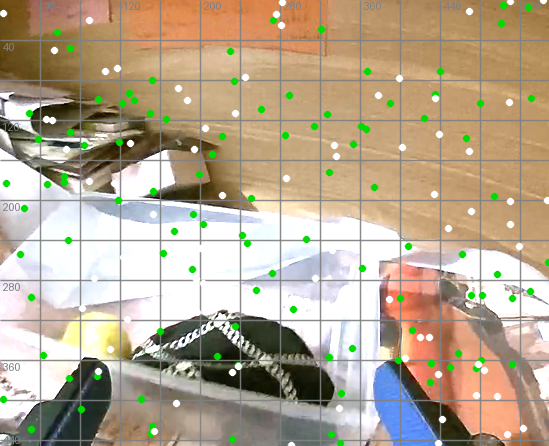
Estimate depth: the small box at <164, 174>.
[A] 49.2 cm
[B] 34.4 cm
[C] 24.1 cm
[B] 34.4 cm
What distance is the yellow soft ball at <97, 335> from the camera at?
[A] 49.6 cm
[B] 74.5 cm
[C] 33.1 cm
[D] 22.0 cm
[D] 22.0 cm
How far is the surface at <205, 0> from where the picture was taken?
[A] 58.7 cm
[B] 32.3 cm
[B] 32.3 cm
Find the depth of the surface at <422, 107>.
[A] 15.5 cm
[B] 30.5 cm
[B] 30.5 cm
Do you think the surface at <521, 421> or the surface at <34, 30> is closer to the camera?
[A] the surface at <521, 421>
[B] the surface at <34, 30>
[A] the surface at <521, 421>
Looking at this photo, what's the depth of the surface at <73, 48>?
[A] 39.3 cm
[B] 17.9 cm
[A] 39.3 cm
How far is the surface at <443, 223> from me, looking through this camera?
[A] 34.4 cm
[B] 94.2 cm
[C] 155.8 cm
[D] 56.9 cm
[A] 34.4 cm
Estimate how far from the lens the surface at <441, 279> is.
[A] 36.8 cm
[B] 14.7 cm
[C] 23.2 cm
[A] 36.8 cm
